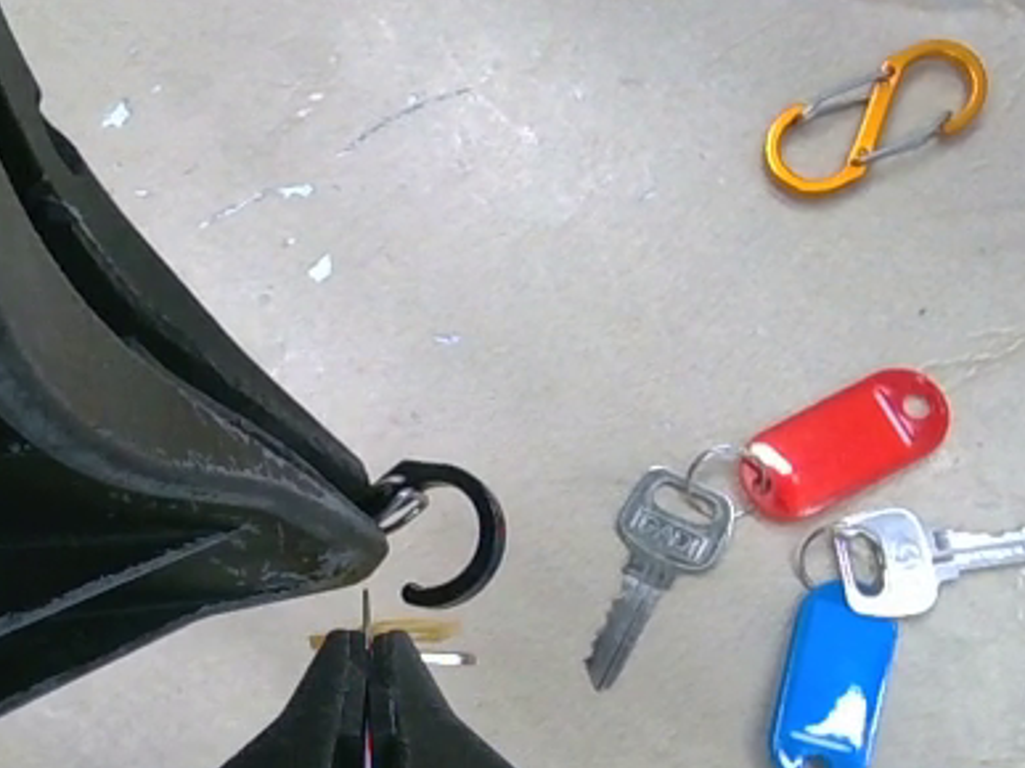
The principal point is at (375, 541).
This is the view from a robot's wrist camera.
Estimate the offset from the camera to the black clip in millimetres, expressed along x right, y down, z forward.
(5, -9, 162)
